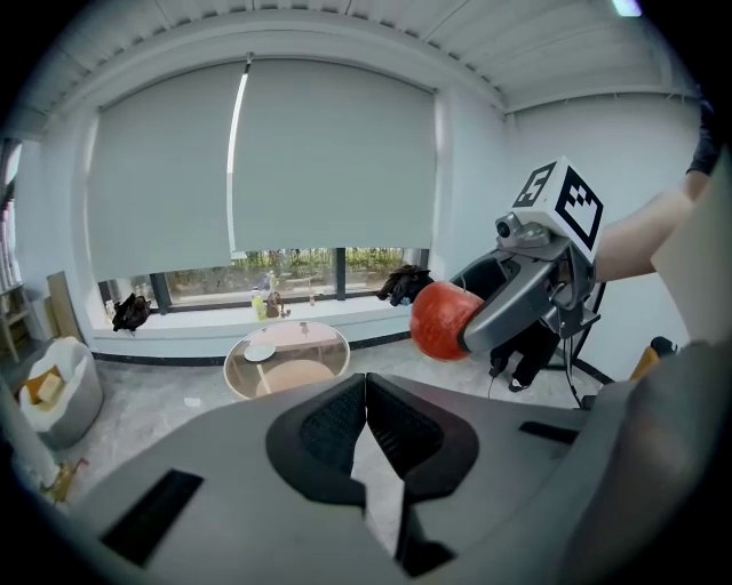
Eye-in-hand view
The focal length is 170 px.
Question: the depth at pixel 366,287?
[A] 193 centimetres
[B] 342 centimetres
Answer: [A]

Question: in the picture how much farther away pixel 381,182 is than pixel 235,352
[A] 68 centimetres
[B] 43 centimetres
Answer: [A]

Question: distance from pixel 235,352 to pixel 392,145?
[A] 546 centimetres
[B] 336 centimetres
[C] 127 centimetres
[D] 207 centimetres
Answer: [D]

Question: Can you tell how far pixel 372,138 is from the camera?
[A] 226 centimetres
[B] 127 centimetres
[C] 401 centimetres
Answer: [B]

